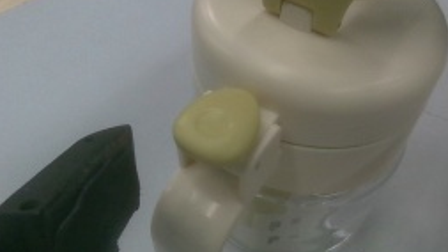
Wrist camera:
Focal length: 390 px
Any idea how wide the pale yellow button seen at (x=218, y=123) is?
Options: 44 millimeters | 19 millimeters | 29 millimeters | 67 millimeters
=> 19 millimeters
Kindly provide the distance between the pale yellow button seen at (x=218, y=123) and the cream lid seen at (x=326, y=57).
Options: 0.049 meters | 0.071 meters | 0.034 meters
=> 0.034 meters
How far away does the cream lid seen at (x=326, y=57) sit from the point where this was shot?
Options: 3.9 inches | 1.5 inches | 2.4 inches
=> 3.9 inches
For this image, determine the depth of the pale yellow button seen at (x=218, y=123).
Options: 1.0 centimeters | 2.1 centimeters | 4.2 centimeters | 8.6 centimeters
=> 8.6 centimeters
